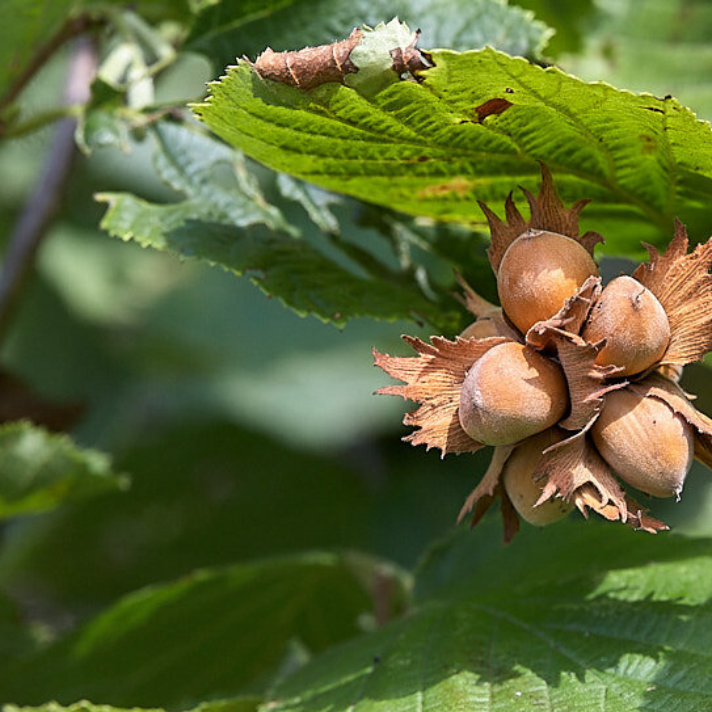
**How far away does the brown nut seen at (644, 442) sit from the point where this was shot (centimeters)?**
Close to 26 centimeters.

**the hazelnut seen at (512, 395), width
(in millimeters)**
It measures about 16 millimeters.

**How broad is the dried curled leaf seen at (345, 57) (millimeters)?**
Looks like 7 millimeters.

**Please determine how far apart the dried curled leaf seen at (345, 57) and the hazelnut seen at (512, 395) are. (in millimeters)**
My estimate is 58 millimeters.

